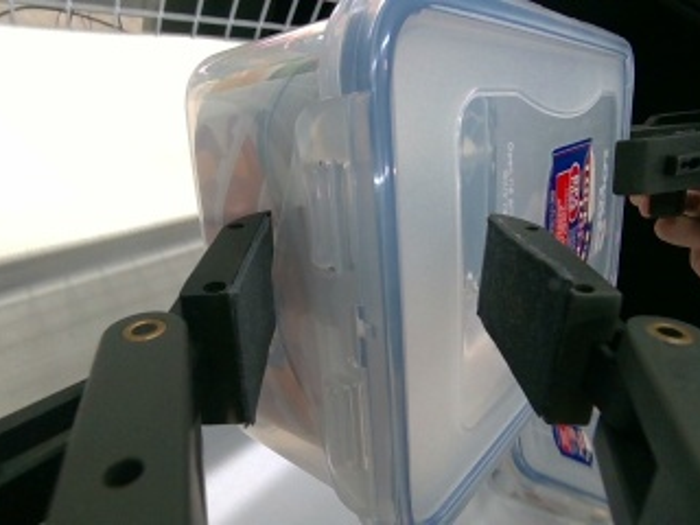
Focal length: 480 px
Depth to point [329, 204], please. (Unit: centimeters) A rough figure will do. 10 cm
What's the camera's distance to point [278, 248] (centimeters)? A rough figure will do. 12 cm
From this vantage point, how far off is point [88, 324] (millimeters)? 342 mm
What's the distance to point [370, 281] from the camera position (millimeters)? 97 mm
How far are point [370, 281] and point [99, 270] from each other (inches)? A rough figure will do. 14 in
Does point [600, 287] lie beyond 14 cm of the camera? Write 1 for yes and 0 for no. 0
